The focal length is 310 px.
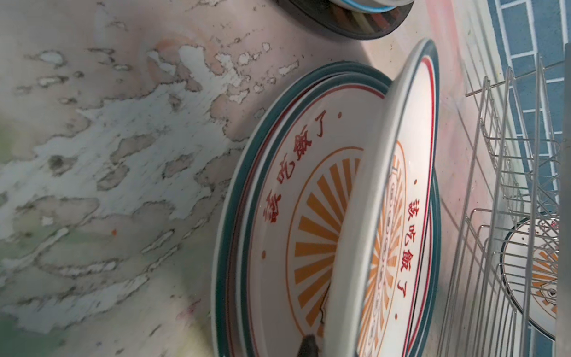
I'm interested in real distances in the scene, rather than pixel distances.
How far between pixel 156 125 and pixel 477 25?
460mm

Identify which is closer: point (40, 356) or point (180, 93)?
point (40, 356)

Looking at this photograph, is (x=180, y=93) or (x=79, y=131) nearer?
(x=79, y=131)

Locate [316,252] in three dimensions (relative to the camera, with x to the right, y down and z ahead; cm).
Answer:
(1.7, 3.5, 15.9)

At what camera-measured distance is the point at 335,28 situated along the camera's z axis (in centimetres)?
15.0

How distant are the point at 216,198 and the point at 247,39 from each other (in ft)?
0.23

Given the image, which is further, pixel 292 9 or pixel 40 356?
pixel 292 9

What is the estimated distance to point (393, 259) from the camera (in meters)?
0.17

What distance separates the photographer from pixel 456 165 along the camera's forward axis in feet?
1.10

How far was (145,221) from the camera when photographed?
12.0 cm

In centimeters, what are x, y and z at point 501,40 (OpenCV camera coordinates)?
(37.9, -22.5, 49.0)

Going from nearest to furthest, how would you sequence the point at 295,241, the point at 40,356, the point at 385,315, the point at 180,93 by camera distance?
the point at 40,356 < the point at 180,93 < the point at 295,241 < the point at 385,315

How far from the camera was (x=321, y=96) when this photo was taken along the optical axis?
147mm

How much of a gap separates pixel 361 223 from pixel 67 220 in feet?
0.30

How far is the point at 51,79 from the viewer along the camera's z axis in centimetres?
10.2

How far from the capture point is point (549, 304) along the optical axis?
1.227 ft

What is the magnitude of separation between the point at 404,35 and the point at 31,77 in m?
0.25

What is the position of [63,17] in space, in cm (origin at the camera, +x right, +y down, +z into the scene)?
(-6.7, -4.7, 10.4)

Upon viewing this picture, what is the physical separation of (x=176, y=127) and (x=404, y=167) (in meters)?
0.11

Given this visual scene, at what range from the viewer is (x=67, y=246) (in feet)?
0.35

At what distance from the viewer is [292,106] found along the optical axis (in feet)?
0.44

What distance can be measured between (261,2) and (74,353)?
14.8 cm

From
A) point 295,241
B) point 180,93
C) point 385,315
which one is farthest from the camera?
point 385,315
